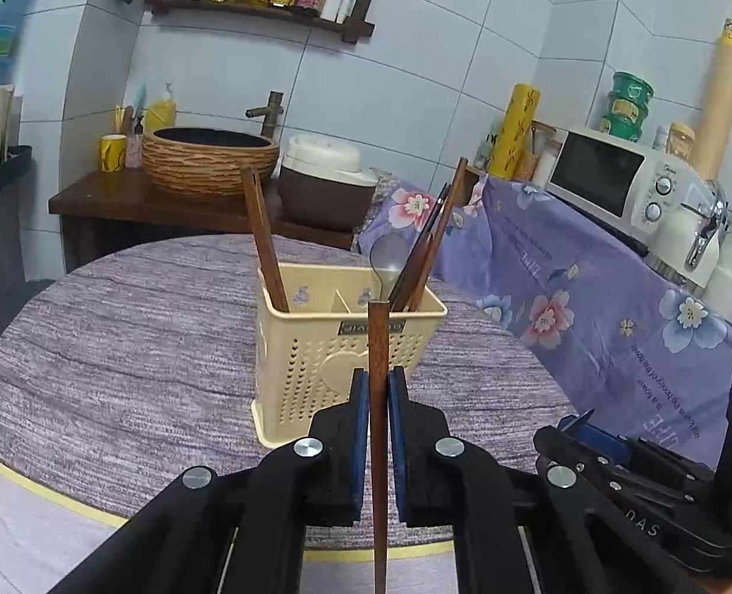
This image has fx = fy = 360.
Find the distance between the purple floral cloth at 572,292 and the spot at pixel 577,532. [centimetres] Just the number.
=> 83.6
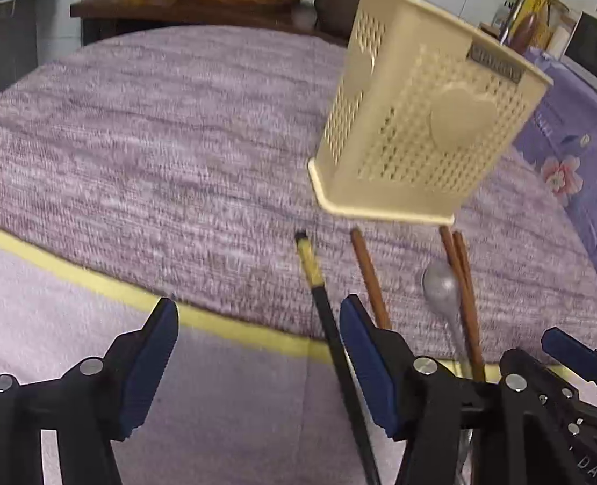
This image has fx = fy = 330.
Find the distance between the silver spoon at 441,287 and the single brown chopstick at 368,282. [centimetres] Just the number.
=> 6.3
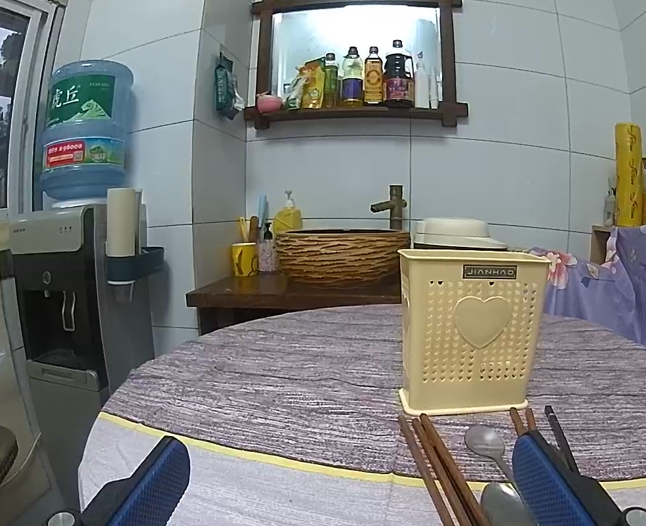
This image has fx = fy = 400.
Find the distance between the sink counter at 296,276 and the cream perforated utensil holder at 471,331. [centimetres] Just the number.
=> 75.1
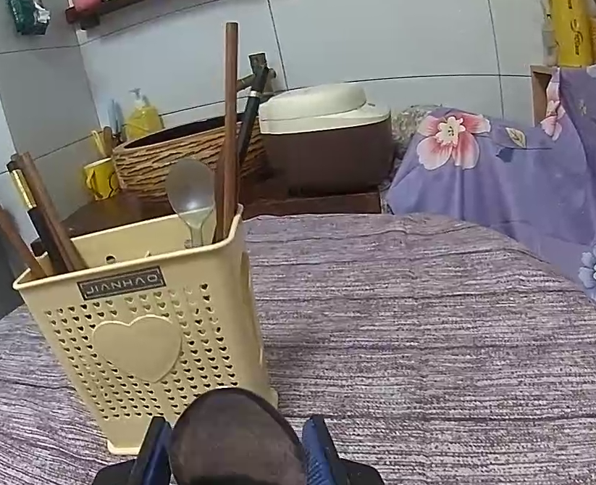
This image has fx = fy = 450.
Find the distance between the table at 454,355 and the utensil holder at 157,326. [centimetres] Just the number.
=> 23.6
